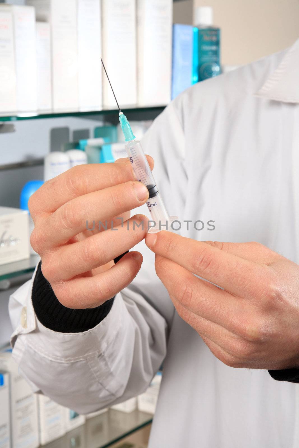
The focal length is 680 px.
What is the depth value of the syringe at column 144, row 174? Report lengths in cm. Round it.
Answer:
I'd say 45 cm.
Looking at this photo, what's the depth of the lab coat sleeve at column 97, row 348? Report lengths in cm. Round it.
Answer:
50 cm or so.
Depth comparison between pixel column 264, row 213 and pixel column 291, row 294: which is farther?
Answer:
Pixel column 264, row 213, it's more distant.
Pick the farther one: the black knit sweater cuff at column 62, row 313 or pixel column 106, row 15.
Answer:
Looks like pixel column 106, row 15.
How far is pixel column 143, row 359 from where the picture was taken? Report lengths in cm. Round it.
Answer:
I'd say 56 cm.
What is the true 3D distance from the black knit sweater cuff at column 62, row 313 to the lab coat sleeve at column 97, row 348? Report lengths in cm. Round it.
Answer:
4 cm or so.
